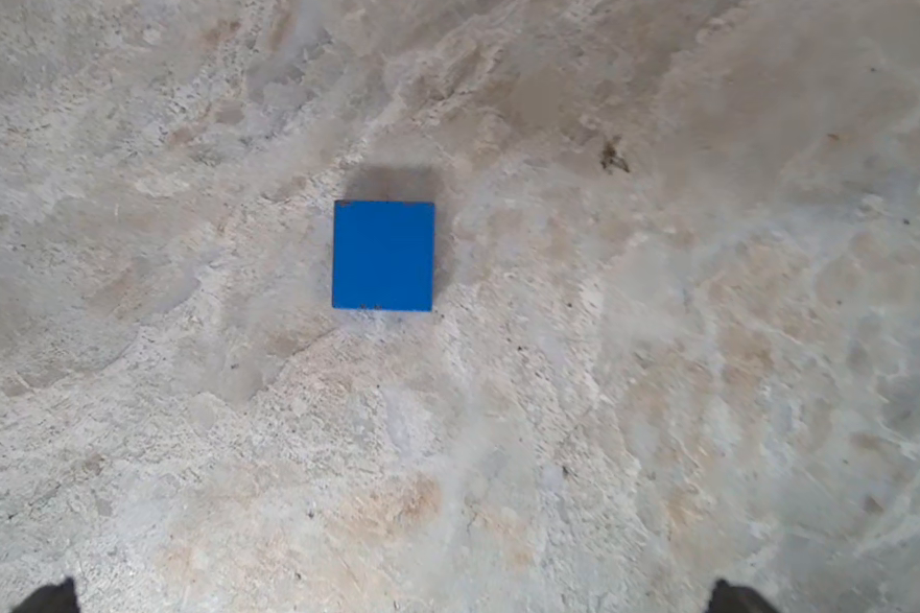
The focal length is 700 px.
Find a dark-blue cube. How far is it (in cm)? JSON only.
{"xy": [385, 233], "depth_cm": 20.6}
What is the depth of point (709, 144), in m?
0.21
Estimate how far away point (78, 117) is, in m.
0.23
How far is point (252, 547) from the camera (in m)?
0.22
